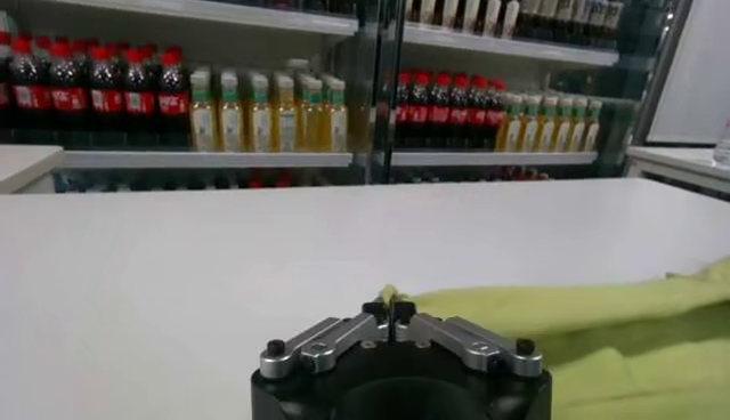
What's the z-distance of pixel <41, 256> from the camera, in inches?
roughly 13.4 in
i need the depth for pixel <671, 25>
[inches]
roughly 46.6 in
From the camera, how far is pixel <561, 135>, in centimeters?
roughly 135.2 cm
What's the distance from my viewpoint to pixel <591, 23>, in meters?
roughly 1.250 m
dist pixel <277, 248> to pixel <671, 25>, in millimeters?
roughly 1471 mm
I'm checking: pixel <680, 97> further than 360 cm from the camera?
nope
